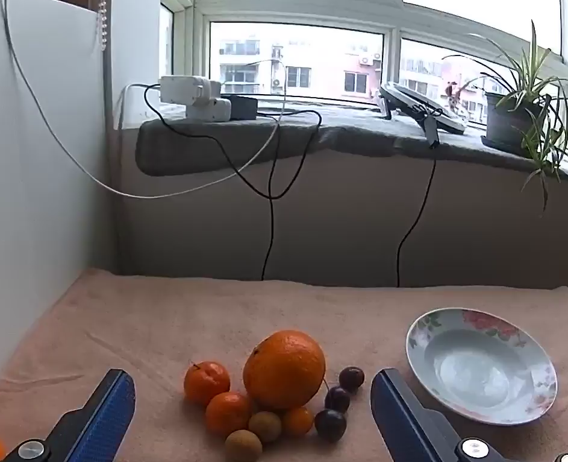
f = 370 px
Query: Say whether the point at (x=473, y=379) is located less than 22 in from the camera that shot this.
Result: Yes.
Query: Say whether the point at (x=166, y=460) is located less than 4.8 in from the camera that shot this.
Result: No.
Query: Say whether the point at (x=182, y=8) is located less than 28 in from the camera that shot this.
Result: No.
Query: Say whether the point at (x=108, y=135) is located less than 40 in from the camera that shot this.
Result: Yes.
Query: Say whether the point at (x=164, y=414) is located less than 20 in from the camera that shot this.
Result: Yes.
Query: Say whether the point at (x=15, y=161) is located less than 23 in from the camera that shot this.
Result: Yes.
